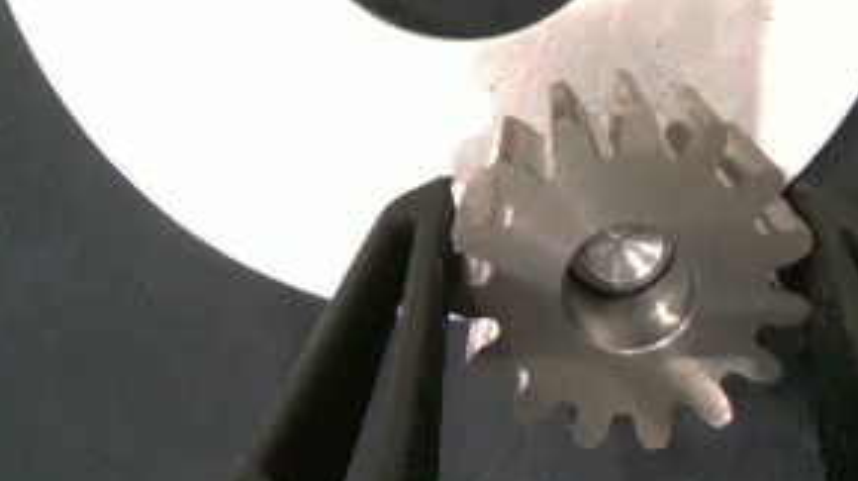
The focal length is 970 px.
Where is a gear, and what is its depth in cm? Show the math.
Pixel: (672, 203)
Opposite edges: (467, 283), (808, 238)
Size in pixels = √((808 - 467)² + (283 - 238)²) = 344 px
Physical size ≈ 3.8 cm
Depth = focal length · physical size / size in pixels = 970 · 3.8 / 344 = 10.7 cm
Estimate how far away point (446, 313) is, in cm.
10.6
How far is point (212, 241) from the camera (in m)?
0.149
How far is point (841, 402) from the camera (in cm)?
9.7
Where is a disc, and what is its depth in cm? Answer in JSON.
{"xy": [277, 111], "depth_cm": 14.3}
